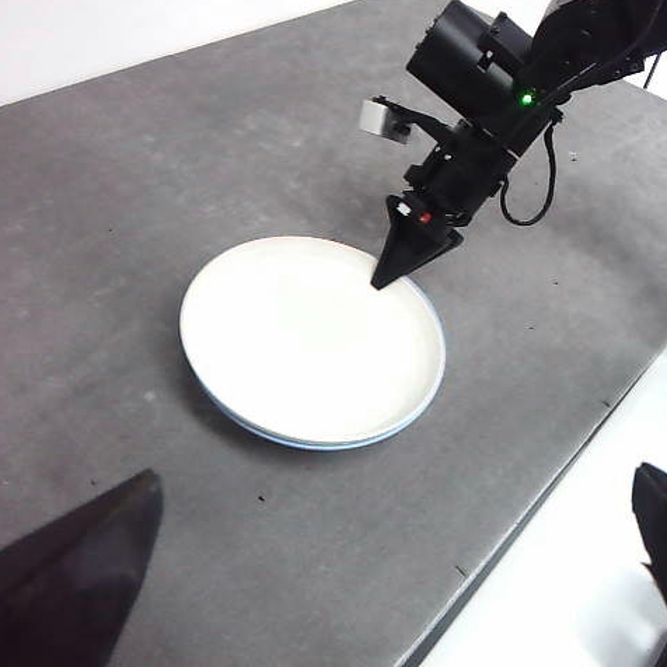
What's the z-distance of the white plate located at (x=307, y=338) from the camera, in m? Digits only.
0.552
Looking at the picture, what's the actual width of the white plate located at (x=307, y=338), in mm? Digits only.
222
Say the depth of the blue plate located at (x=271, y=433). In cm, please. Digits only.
48.0
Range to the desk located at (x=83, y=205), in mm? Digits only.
683
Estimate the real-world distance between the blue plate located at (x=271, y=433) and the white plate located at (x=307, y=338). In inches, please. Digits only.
4.0
